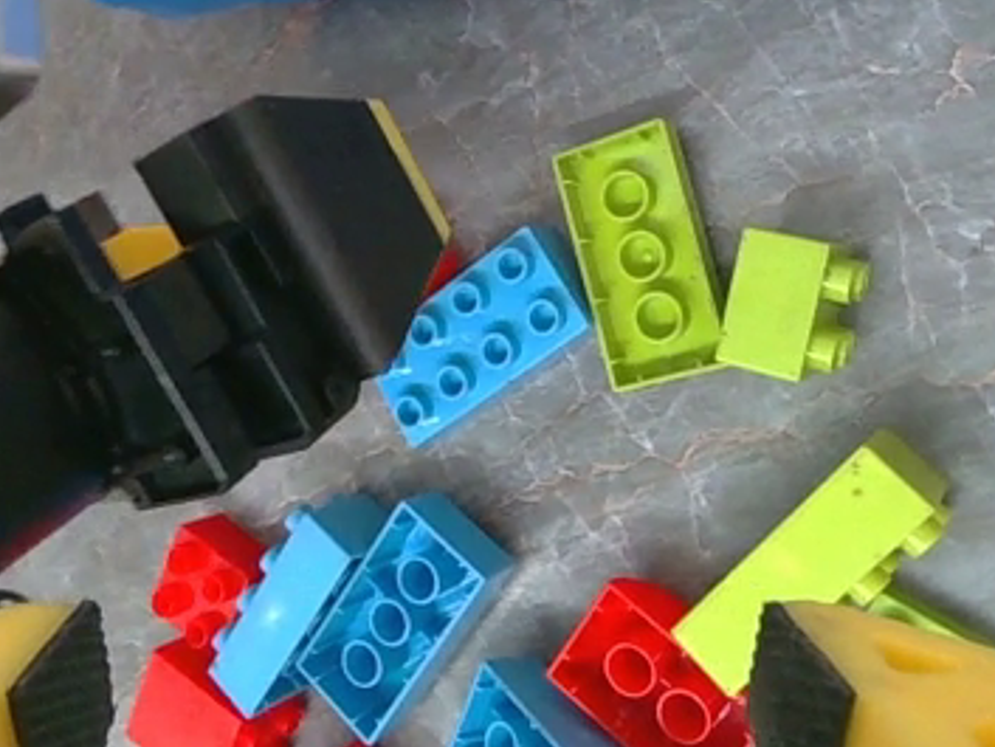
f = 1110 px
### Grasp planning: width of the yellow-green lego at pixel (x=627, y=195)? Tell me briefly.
The yellow-green lego at pixel (x=627, y=195): about 3.3 cm.

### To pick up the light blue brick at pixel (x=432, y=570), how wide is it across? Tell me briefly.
It measures about 3.5 cm.

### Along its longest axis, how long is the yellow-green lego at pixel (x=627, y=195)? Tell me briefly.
6.4 cm or so.

